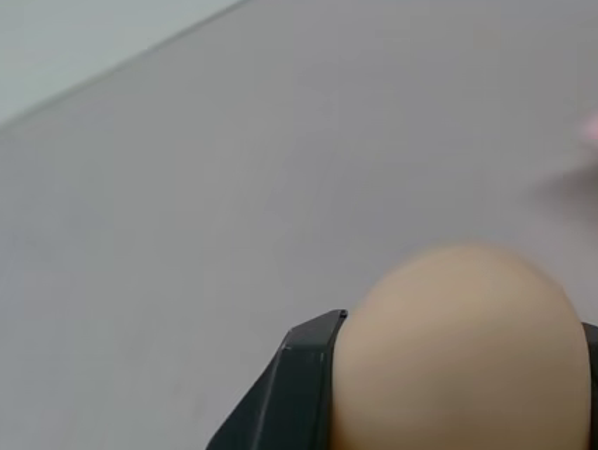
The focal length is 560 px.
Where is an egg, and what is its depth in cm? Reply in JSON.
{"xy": [459, 433], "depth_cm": 6.6}
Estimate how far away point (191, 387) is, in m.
0.130
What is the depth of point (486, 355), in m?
0.067
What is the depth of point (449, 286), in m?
0.072
